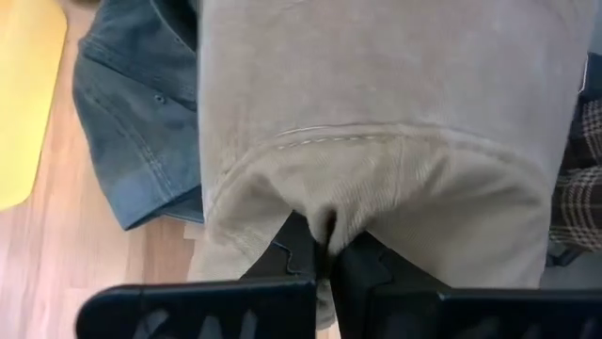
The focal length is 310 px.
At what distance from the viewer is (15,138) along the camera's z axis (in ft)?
0.798

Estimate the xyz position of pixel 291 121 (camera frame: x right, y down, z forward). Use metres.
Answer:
(-0.004, -0.015, 0.092)

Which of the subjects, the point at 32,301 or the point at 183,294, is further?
the point at 32,301

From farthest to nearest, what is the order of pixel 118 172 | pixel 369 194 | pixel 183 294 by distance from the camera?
pixel 118 172 → pixel 369 194 → pixel 183 294

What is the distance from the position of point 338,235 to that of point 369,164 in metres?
0.021

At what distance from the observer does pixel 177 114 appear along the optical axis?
258 millimetres

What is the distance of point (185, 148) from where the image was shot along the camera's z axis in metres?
0.260

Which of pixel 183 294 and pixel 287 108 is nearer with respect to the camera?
pixel 183 294

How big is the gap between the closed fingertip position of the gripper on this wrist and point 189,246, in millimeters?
203

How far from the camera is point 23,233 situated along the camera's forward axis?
0.245 metres

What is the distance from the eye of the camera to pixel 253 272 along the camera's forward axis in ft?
0.206

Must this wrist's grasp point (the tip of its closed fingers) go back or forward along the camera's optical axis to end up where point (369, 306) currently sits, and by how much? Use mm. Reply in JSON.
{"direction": "back", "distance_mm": 50}

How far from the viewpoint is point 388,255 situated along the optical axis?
71 millimetres

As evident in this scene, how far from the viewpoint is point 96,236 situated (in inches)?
10.10

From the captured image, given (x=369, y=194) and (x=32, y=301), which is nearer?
(x=369, y=194)

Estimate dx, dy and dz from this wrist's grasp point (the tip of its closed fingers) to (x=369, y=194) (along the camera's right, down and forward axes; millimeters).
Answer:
(8, -13, -27)

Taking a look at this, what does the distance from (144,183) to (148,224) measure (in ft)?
0.144

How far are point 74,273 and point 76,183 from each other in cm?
7.6

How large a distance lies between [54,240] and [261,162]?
0.835 ft

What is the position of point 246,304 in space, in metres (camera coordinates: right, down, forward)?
(-0.006, 0.015, 0.035)

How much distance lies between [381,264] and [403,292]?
2.0 cm

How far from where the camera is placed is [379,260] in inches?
2.71

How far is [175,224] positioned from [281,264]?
23.3 cm

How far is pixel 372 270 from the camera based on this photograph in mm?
64

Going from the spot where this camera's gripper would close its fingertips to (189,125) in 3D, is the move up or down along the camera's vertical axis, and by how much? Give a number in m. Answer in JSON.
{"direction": "up", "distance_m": 0.059}

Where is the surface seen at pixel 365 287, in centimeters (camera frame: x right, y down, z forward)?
(1.2, 2.3, 6.1)

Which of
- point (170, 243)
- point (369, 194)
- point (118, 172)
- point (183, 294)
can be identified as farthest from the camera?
point (170, 243)
